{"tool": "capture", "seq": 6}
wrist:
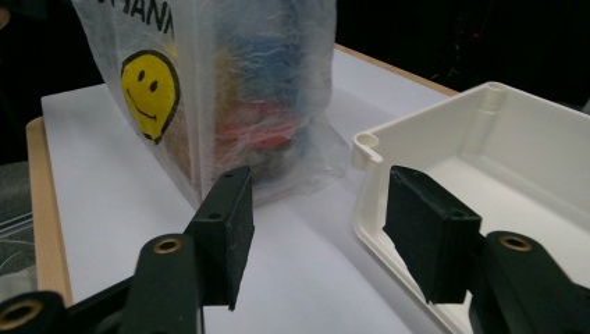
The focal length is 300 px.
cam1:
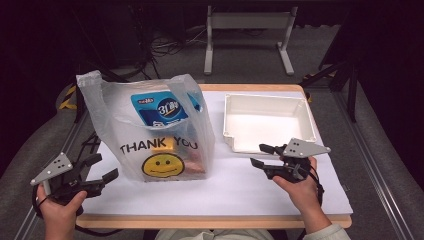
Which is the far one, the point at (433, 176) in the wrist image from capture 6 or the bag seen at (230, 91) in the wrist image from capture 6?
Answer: the point at (433, 176) in the wrist image from capture 6
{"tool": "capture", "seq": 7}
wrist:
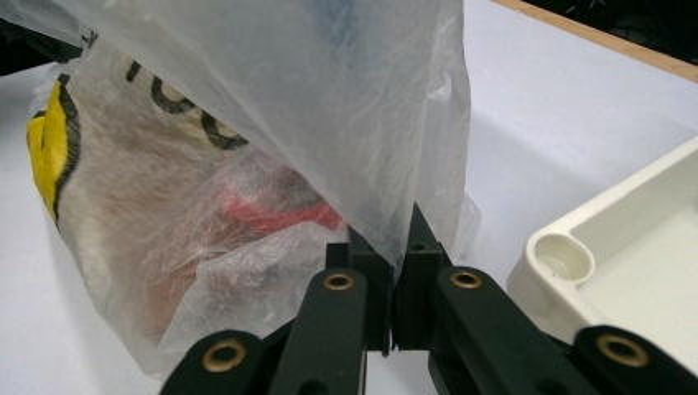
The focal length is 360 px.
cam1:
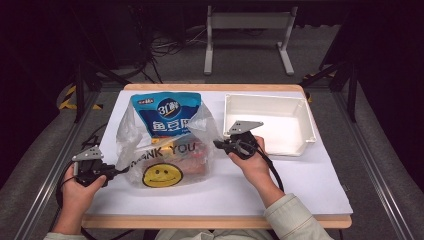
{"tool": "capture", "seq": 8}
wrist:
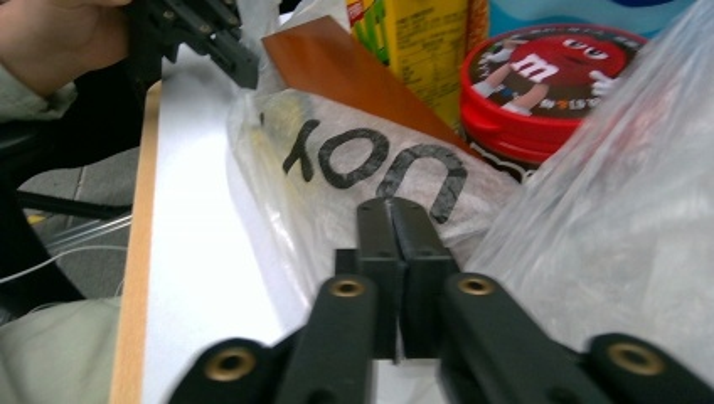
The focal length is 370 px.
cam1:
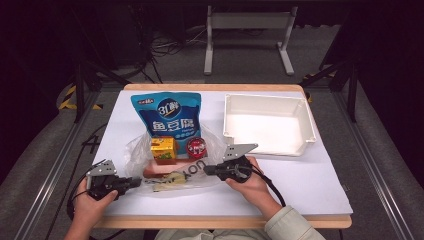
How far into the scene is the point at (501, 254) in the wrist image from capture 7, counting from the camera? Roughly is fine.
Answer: 20 centimeters
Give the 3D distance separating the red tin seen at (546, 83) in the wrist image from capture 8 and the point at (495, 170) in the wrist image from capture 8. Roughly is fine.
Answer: 3 centimeters
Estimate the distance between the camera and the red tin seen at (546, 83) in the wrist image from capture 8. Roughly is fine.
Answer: 11 centimeters
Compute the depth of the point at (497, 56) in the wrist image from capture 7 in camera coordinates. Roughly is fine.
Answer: 32 centimeters
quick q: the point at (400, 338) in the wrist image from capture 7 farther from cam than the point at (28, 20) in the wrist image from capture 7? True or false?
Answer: false
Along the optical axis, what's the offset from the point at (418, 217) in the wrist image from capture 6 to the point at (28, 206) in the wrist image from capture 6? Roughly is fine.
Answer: 111 centimeters
